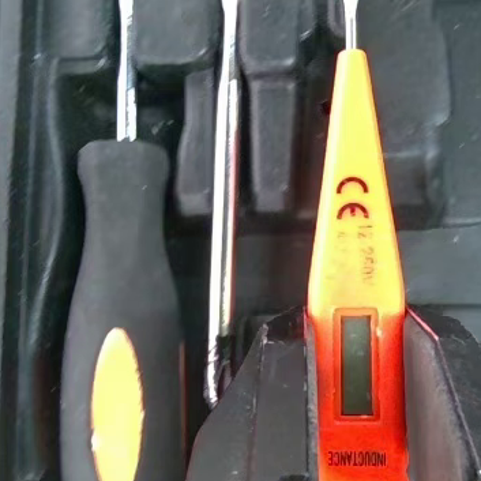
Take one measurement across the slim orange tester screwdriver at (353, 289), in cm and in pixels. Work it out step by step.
True size ≈ 1.6 cm
Edge pixels: (309, 290), (404, 288)
Size in the image = √((404 - 309)² + (290 - 288)²) = 95 px
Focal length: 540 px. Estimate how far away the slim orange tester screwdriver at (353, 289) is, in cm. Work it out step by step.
Depth = focal length · true size / size in the image = 540 · 1.6 / 95 = 9.1 cm
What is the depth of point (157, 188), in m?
0.106
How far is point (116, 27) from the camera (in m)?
0.113
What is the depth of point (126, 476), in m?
0.096
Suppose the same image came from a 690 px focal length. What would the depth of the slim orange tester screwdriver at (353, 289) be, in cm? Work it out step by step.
Depth = focal length · true size / size in the image = 690 · 1.6 / 95 = 11.6 cm
